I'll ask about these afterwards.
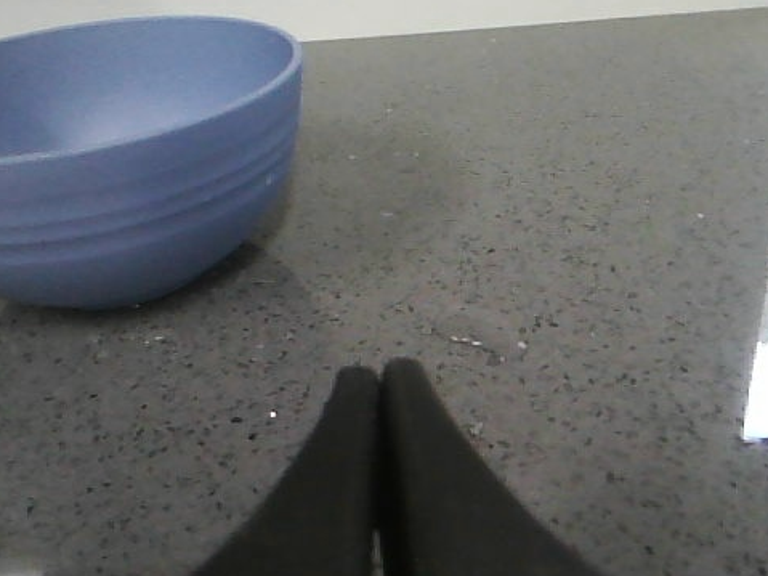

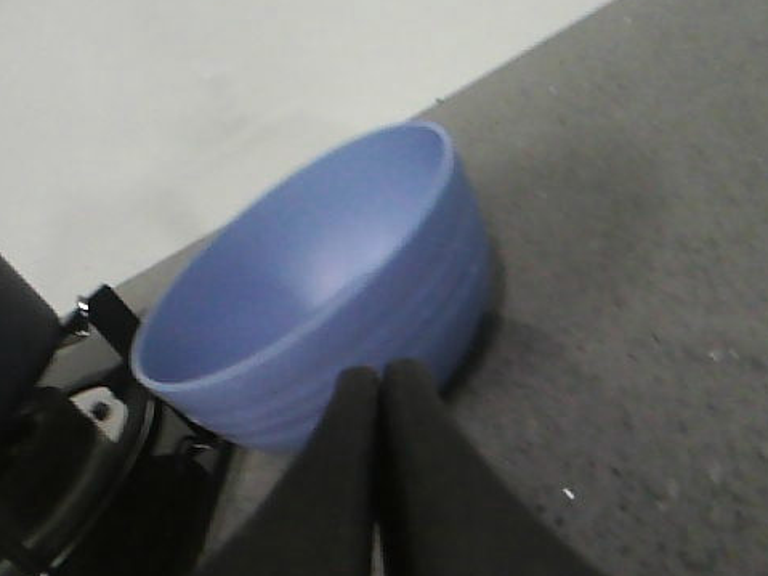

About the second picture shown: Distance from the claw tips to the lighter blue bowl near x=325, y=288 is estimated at 26 centimeters.
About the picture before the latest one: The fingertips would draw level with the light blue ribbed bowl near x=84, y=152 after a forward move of 10 centimeters.
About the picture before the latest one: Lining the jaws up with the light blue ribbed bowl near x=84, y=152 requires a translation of 8 centimeters to the left and 1 centimeter up.
